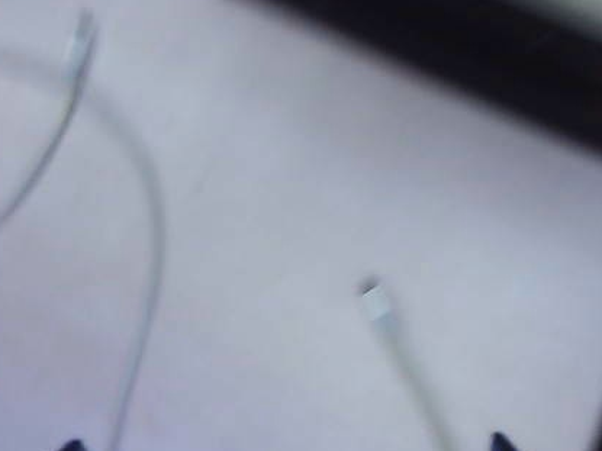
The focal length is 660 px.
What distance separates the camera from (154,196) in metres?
0.344

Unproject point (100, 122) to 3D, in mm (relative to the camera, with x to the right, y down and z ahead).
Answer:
(-104, -54, 355)

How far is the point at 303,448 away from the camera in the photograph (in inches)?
12.24

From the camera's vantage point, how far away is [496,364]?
0.311 metres

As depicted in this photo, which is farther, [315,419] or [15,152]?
[15,152]

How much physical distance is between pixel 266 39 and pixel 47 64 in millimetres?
117

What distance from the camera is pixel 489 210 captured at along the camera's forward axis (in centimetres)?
32.6

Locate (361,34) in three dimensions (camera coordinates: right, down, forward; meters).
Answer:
(0.033, -0.103, 0.349)

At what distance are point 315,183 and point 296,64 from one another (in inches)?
2.64

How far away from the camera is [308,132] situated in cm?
34.4

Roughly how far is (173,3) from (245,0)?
0.040 meters

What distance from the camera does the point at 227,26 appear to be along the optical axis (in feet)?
1.178

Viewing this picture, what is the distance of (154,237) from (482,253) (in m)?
0.164

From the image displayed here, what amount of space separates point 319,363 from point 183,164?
0.123 m

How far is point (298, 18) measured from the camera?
0.356 m

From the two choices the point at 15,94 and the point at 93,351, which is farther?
the point at 15,94

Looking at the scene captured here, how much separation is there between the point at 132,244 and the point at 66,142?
66 mm

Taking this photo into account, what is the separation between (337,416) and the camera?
1.025ft

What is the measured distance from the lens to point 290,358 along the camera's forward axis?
0.320 meters

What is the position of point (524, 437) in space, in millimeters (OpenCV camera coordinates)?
(103, 97, 302)
